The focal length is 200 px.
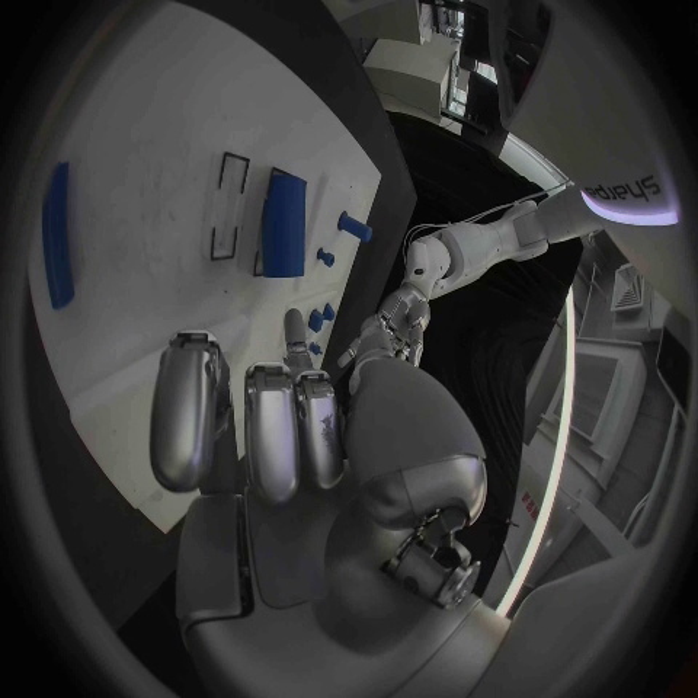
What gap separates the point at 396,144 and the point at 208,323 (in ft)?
1.214

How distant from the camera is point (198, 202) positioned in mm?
87

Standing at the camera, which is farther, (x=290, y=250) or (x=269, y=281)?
(x=269, y=281)

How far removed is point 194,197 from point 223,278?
0.057m

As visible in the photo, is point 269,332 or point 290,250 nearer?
point 290,250

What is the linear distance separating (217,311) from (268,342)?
3.38 inches

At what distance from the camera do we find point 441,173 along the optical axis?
40.12 inches

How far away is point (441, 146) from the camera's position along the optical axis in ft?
3.123

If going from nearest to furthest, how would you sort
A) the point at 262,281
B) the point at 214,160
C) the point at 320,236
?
the point at 214,160 → the point at 262,281 → the point at 320,236

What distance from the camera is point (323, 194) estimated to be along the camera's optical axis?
0.181 meters

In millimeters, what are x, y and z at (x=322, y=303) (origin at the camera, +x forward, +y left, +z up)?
(301, 35, 57)

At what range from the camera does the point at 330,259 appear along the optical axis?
0.216m

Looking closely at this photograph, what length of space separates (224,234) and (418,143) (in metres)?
1.508

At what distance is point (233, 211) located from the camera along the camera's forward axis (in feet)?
0.338

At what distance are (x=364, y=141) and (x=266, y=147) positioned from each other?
0.515 feet

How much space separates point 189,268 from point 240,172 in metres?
0.060

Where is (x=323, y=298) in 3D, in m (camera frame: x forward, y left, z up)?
(0.300, 0.033, 0.062)

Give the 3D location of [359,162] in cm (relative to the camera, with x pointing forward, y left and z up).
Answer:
(21.1, -2.0, 19.5)

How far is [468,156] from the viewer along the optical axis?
0.899 meters

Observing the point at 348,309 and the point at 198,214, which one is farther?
the point at 348,309

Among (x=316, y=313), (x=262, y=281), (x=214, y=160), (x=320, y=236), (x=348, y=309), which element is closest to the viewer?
(x=214, y=160)

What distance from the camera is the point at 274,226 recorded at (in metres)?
0.121

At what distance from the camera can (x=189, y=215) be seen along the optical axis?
8.6cm
